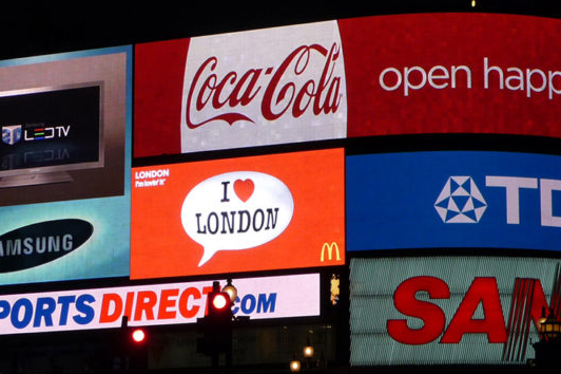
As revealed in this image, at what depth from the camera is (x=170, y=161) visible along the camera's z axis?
45.4 m

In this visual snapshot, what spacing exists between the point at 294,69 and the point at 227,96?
8.72 ft

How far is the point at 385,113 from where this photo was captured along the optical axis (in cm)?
4254

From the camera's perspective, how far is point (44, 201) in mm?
46597

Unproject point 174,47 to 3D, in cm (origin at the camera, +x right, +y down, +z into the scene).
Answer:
(-384, -507, 4612)

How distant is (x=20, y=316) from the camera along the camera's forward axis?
152 ft

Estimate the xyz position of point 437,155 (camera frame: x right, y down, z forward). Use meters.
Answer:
(5.12, -1.02, 41.41)

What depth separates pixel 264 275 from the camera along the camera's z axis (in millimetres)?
42500

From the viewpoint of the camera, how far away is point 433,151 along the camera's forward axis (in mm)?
41503

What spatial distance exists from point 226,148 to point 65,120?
690 cm

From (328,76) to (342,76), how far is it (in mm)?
492

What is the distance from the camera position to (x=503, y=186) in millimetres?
41440

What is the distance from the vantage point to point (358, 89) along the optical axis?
141ft

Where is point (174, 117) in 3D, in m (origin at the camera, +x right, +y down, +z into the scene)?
(-3.78, -2.46, 45.37)

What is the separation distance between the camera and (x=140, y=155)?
45655 millimetres

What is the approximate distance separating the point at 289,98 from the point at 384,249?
6.29m

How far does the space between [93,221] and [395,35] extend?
12.6 metres

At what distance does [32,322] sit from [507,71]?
1914cm
